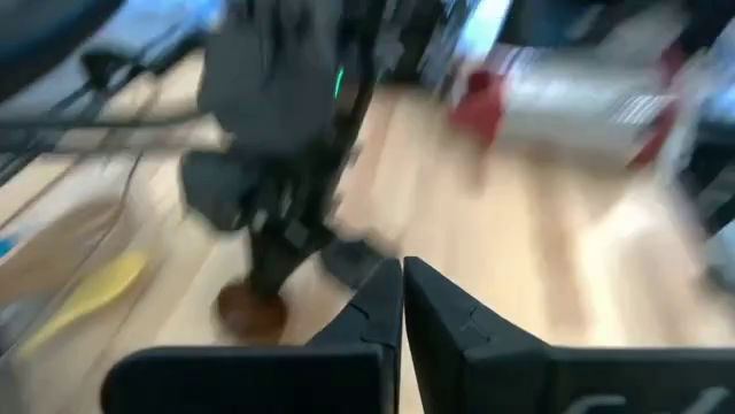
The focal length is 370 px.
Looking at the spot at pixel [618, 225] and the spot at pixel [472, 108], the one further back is the spot at pixel [472, 108].
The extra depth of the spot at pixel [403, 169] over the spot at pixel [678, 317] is 121 millimetres.
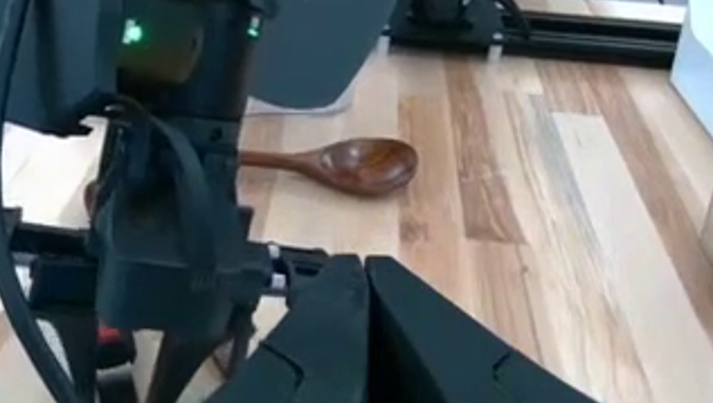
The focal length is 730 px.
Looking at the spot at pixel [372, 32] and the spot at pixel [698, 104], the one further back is the spot at pixel [698, 104].
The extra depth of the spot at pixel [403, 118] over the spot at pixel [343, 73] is 117 millimetres.
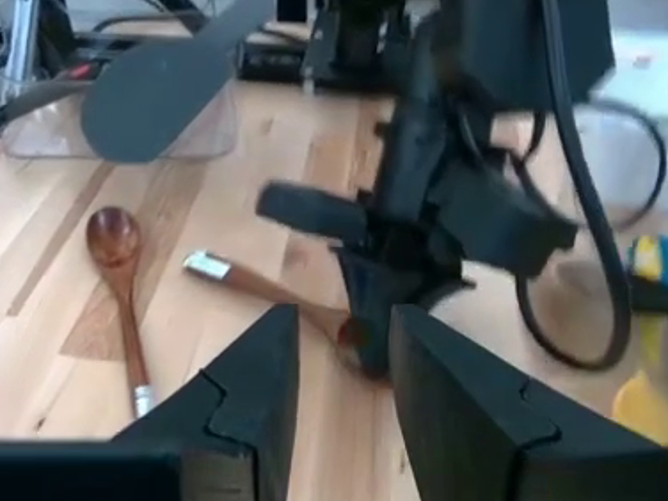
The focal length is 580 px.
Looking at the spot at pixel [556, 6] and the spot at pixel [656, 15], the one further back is the spot at pixel [656, 15].
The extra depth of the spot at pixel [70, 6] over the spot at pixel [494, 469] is 576 millimetres.
